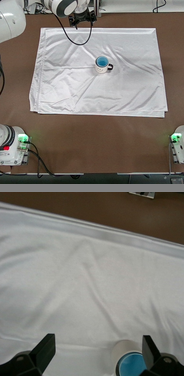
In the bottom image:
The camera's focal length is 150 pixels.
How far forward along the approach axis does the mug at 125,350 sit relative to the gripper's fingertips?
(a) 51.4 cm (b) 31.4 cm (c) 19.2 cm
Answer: (c) 19.2 cm
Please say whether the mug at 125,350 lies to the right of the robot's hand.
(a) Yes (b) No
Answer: (a) Yes
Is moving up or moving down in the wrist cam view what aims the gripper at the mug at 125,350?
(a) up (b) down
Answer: (b) down
